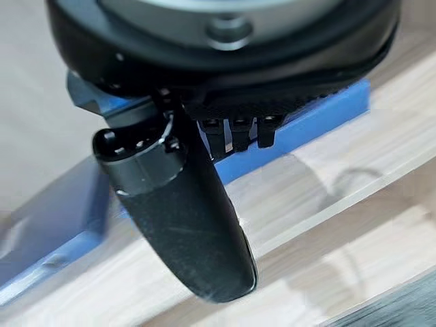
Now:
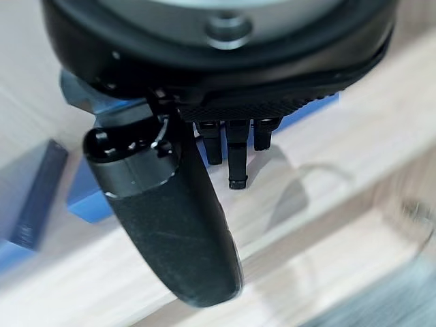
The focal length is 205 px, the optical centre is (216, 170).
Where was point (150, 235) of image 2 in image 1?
on the gripper
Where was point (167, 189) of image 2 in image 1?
on the gripper
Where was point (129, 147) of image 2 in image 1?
on the gripper
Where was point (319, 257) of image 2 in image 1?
[355, 254]
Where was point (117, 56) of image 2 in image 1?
on the gripper
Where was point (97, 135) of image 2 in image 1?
on the gripper
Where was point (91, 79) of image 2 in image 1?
on the gripper
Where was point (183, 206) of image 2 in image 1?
on the gripper
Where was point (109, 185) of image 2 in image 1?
on the gripper
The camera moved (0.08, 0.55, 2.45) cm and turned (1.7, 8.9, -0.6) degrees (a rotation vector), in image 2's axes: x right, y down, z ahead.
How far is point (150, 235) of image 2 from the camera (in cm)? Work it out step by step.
Same point in image 1: it moves with the camera, so can't triangulate
Depth by eye ≈ 6.7 cm
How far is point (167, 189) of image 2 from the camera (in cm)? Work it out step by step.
Same point in image 1: it moves with the camera, so can't triangulate
Depth by eye ≈ 6.1 cm
